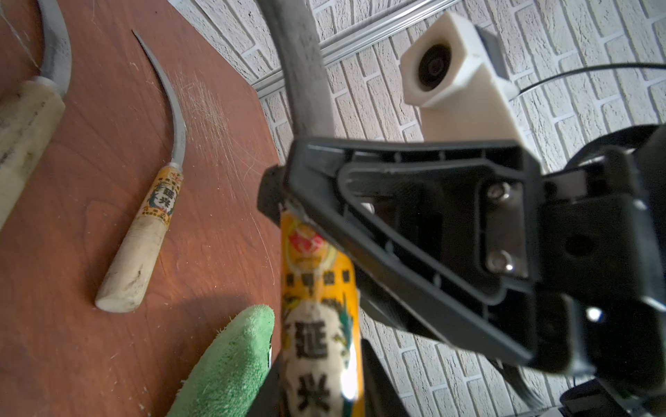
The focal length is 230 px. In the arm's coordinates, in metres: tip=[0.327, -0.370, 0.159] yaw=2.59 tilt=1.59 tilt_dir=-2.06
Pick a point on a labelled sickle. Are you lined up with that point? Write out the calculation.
Labelled sickle: pixel (141, 245)
Where the gripper would land if lowered straight down: (328, 347)
Offset right in the image: about -0.053 m
Offset up in the image: about 0.075 m
Image right, in the arm's axes = (cos(yaw), sin(yaw)) = (cos(2.59), sin(2.59)) = (-0.852, 0.524)
Image up, in the arm's axes = (-sin(yaw), cos(yaw)) = (-0.524, -0.852)
Move = offset right * image right + offset up * image up = -0.053 * (-0.852, 0.524) + 0.075 * (-0.524, -0.852) = (0.006, -0.092) m
Goal = tip + move = (0.327, -0.370) + (0.006, -0.092) = (0.333, -0.462) m
Distance to move = sqrt(0.006^2 + (-0.092)^2) = 0.092 m
Lined up (within 0.02 m)? 0.092 >= 0.02, so no
